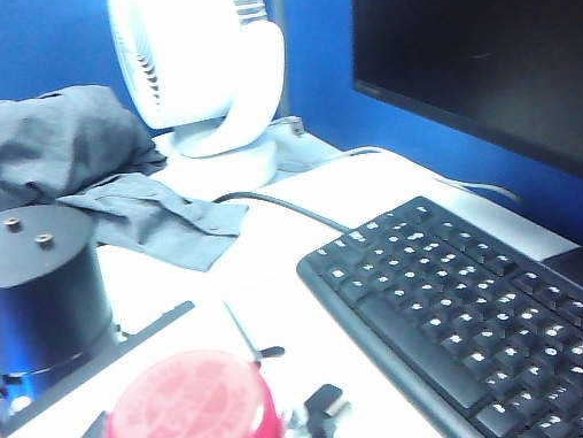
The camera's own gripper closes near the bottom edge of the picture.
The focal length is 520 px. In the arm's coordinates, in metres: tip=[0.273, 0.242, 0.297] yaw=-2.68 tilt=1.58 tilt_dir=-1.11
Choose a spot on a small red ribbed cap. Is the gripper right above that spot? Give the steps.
Small red ribbed cap: at (194, 427)
Going straight down, the gripper lands at: (196, 418)
Offset right in the picture ≈ 0.001 m
Offset up in the picture ≈ -0.008 m
Picture right, in the arm's axes = (cos(yaw), sin(yaw)) = (cos(-2.68), sin(-2.68)) = (-0.895, -0.445)
Picture up, in the arm's axes = (-sin(yaw), cos(yaw)) = (0.445, -0.895)
Move = offset right * picture right + offset up * picture up = 0.001 * (-0.895, -0.445) + (-0.008) * (0.445, -0.895) = (-0.004, 0.007) m
New position = tip + move = (0.273, 0.242) + (-0.004, 0.007) = (0.269, 0.249) m
Length of the move = sqrt((-0.004)^2 + 0.007^2) = 0.008 m
Lined up (within 0.02 m)? 0.008 < 0.02, so yes
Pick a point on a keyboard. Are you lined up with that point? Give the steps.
Keyboard: at (489, 340)
Going straight down, the gripper lands at: (196, 418)
Offset right in the picture ≈ 0.157 m
Offset up in the picture ≈ 0.203 m
Picture right, in the arm's axes = (cos(yaw), sin(yaw)) = (cos(-2.68), sin(-2.68)) = (-0.895, -0.445)
Picture up, in the arm's axes = (-sin(yaw), cos(yaw)) = (0.445, -0.895)
Move = offset right * picture right + offset up * picture up = 0.157 * (-0.895, -0.445) + 0.203 * (0.445, -0.895) = (-0.050, -0.252) m
New position = tip + move = (0.273, 0.242) + (-0.050, -0.252) = (0.223, -0.010) m
Length of the move = sqrt((-0.050)^2 + (-0.252)^2) = 0.257 m
Lined up (within 0.02 m)? 0.257 >= 0.02, so no
